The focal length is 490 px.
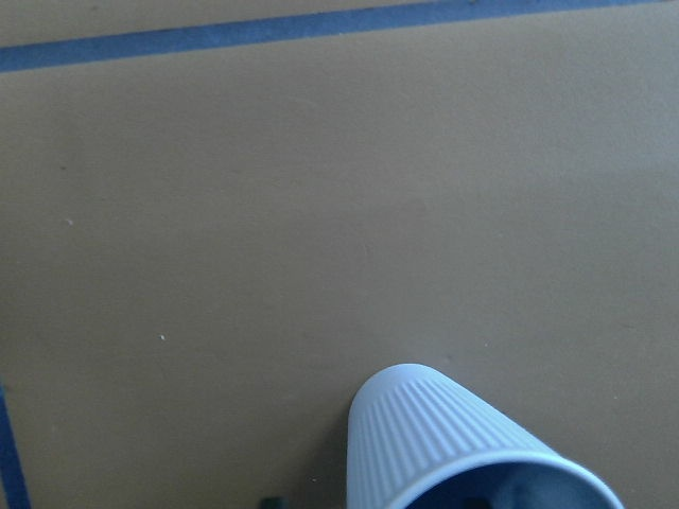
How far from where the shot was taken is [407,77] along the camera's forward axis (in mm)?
218

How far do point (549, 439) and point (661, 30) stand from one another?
203 mm

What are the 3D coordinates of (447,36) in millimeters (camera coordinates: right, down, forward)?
(47, -98, 218)

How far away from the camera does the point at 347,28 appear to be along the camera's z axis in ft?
0.700

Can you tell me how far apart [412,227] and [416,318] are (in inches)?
1.69

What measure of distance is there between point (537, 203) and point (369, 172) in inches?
3.18

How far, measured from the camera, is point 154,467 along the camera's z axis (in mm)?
226

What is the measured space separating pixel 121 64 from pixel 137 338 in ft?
0.384

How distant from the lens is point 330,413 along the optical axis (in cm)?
23.2

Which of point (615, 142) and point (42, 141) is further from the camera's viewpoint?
point (615, 142)

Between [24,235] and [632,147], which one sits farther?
[632,147]

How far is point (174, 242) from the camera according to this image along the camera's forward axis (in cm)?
21.5

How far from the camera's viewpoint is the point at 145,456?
0.224 m

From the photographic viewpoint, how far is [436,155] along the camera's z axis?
0.223 m

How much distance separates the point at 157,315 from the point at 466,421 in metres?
0.137

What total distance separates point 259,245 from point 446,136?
3.83 inches

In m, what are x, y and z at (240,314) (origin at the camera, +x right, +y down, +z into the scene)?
(-0.045, 0.026, 0.222)

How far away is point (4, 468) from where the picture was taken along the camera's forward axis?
0.218 meters

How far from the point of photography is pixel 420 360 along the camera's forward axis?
0.767ft

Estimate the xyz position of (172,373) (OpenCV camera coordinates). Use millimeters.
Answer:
(-75, 52, 222)

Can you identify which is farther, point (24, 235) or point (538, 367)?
point (538, 367)
